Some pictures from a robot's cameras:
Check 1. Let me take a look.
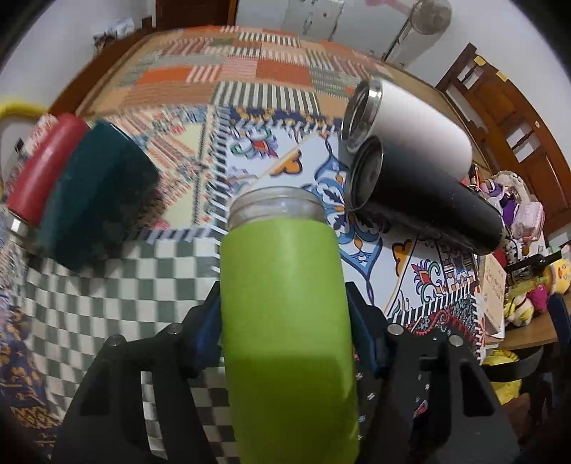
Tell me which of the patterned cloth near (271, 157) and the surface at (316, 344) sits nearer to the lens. The nearer one is the surface at (316, 344).
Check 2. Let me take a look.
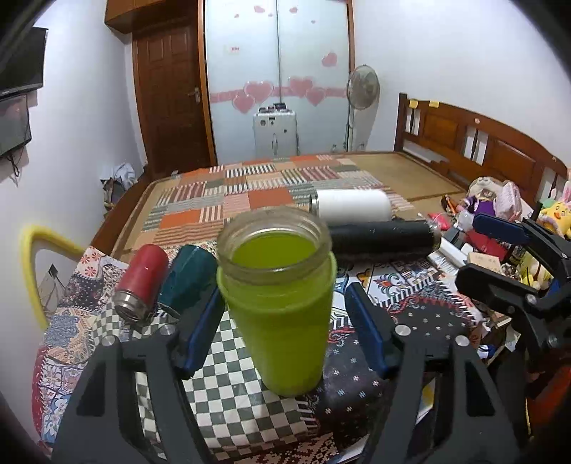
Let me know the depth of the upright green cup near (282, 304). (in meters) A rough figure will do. Maybe 0.08 meters.
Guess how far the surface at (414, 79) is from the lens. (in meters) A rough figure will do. I'd say 1.14 meters.
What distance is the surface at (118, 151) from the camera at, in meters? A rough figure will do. Looks like 1.65 meters.
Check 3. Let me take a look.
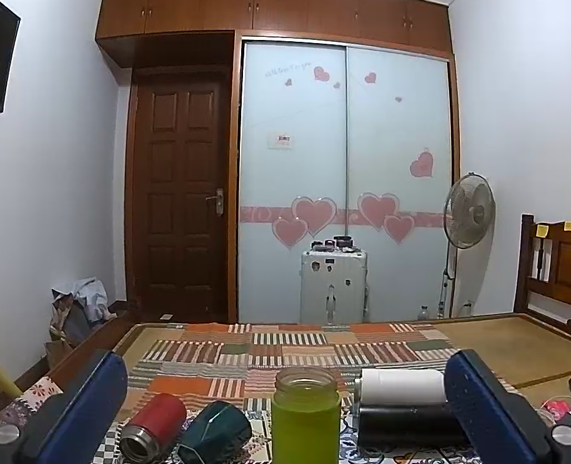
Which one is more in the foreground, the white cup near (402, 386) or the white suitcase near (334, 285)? The white cup is the nearer one.
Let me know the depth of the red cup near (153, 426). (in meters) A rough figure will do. The red cup near (153, 426) sits about 0.41 meters away.
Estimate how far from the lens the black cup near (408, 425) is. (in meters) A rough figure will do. About 0.43 meters from the camera.
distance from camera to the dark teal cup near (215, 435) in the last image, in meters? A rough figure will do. Somewhere near 0.40 meters.
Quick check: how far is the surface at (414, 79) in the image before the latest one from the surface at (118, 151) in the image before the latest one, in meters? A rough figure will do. Around 2.74 meters, point to point.
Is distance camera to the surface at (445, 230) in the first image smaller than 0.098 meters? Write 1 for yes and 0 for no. 0
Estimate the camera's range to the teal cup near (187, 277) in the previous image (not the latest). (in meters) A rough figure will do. 0.24 meters from the camera.
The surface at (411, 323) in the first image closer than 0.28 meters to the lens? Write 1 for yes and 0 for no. 1
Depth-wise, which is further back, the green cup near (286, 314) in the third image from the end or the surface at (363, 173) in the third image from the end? The surface at (363, 173) in the third image from the end is further.
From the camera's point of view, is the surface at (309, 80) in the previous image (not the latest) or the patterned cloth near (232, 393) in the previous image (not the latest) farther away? Farther: the surface at (309, 80) in the previous image (not the latest)
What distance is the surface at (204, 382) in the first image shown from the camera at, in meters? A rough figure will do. Approximately 0.10 meters.
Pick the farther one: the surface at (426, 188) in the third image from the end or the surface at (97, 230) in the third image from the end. That would be the surface at (426, 188) in the third image from the end.
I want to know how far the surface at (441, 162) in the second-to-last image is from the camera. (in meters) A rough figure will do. I'd estimate 1.16 meters.
